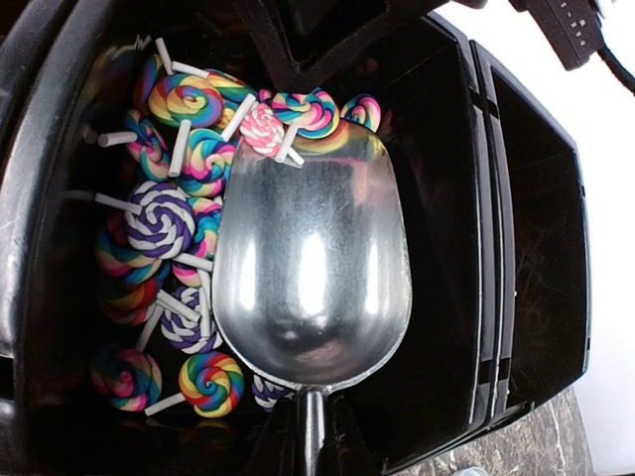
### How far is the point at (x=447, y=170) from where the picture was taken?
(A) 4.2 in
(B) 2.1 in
A

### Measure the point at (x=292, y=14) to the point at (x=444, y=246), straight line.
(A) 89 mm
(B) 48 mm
A

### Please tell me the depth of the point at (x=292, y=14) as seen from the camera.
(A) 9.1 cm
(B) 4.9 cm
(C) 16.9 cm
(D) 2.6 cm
A

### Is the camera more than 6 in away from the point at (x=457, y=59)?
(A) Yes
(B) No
B

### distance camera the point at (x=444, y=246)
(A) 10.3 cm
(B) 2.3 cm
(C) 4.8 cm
A

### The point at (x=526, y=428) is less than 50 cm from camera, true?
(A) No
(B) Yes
B

